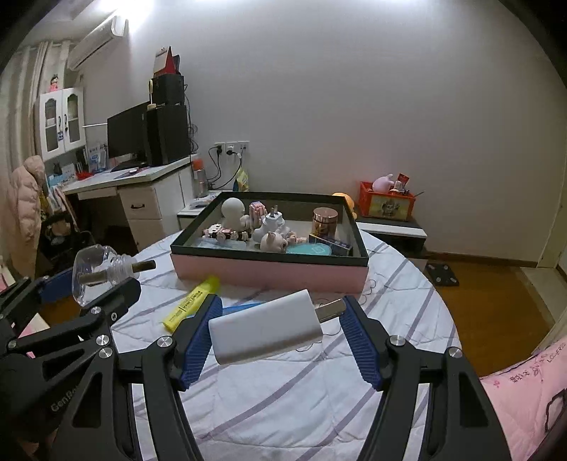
1. How far back from the lens is the pink box located at column 269, row 271? Reply in plain English.
Relative to the camera, the pink box located at column 269, row 271 sits at a depth of 284 millimeters.
2. please estimate depth for the spot at column 292, row 98
Reply in plain English.
The range from the camera to the spot at column 292, row 98 is 1107 millimeters.
3. I want the one farther from the camera, the white charger located at column 265, row 331 or the spot at column 321, row 162. Reply in plain English.
Out of the white charger located at column 265, row 331 and the spot at column 321, row 162, the one further from the camera is the spot at column 321, row 162.
4. Is the spot at column 274, row 179 nearer than 700 millimeters to the camera or not? Answer yes or no.
no
